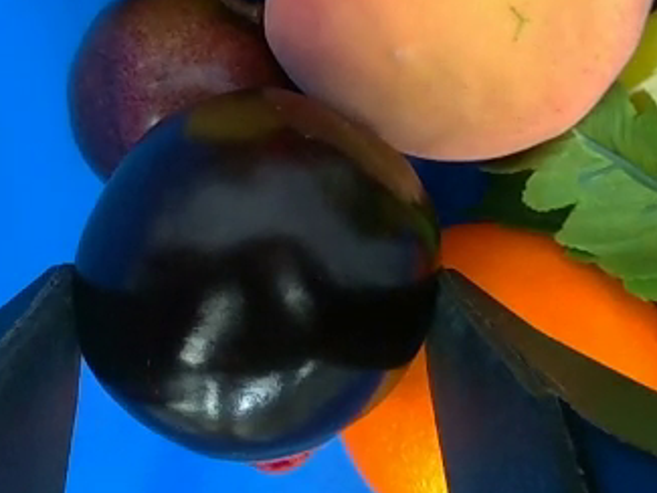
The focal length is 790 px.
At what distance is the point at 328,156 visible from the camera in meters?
0.126

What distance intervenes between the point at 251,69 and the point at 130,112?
0.093 ft

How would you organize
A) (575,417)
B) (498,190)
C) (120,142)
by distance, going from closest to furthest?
(575,417)
(120,142)
(498,190)

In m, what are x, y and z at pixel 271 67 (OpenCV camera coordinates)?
(-0.013, -0.039, 0.172)

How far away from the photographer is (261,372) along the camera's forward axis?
0.402 feet

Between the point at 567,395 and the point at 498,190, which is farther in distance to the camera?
the point at 498,190

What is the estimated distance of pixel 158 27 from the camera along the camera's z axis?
0.553 ft

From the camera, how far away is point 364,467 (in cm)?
18.3

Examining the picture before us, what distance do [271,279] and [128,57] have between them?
0.078 metres

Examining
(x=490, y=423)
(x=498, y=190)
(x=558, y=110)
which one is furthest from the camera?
(x=498, y=190)

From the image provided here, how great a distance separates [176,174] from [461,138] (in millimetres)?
58

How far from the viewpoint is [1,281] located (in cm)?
15.2

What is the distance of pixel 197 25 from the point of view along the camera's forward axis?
168 millimetres

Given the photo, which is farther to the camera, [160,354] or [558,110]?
[558,110]

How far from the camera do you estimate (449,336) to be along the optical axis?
133 millimetres

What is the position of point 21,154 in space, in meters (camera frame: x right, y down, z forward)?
(-0.064, -0.019, 0.159)

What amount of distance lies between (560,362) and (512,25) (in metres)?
0.062

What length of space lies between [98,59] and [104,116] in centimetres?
1.3

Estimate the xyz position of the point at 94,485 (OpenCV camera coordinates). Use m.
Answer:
(-0.053, 0.054, 0.178)

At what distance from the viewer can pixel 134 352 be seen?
125mm

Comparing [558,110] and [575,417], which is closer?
[575,417]

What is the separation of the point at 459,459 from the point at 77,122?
111mm

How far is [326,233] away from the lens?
0.398 feet
